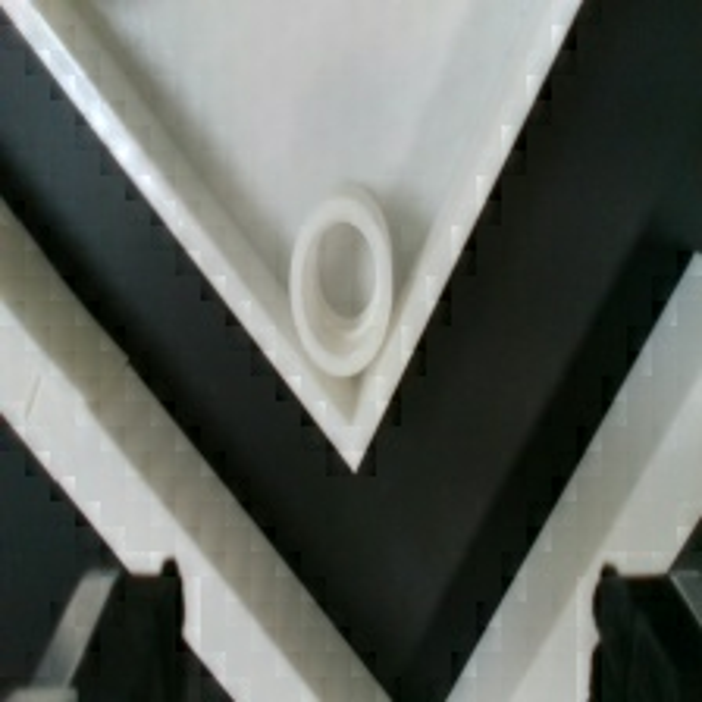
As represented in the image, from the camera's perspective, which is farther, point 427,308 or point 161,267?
point 161,267

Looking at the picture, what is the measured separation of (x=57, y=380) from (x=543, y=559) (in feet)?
0.577

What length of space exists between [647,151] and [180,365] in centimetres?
17.3

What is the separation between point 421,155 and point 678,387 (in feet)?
0.307

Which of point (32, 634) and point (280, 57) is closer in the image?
point (280, 57)

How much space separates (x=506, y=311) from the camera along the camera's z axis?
180 mm

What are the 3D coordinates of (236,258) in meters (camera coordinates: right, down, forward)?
(-0.040, -0.016, 0.166)

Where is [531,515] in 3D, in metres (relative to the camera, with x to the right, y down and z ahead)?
(0.067, 0.037, 0.191)

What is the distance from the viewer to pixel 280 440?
193mm

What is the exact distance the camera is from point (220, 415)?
193 mm

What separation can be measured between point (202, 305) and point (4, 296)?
64mm

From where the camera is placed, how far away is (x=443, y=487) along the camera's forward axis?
0.192 metres

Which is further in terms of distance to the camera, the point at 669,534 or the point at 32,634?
the point at 32,634

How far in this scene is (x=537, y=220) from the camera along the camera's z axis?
175 millimetres

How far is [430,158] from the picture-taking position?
0.571 feet

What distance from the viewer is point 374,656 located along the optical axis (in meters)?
0.204

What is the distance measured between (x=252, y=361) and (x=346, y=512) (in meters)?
0.050

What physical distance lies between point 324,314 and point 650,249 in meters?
0.115

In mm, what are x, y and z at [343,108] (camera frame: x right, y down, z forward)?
(-5, -47, 174)

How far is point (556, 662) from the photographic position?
0.557 ft

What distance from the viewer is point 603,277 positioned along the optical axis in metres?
0.176
